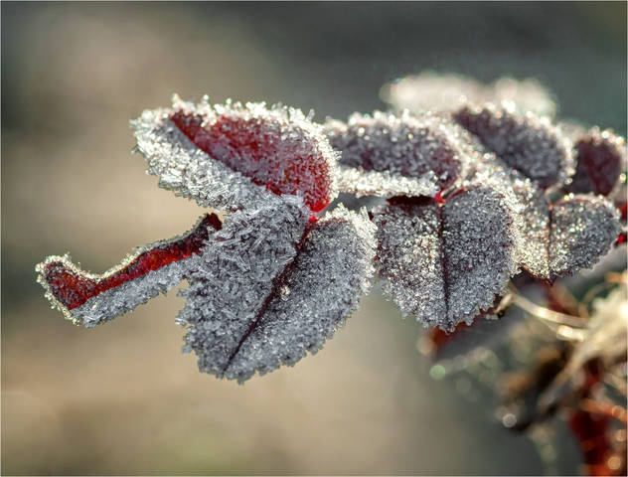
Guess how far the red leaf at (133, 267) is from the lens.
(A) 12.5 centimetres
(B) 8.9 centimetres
(B)
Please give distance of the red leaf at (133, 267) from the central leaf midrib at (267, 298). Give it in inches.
0.6 inches
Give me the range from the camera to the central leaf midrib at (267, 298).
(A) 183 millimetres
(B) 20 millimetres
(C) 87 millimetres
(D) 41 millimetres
(C)
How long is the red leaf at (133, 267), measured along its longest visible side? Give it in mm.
19 millimetres
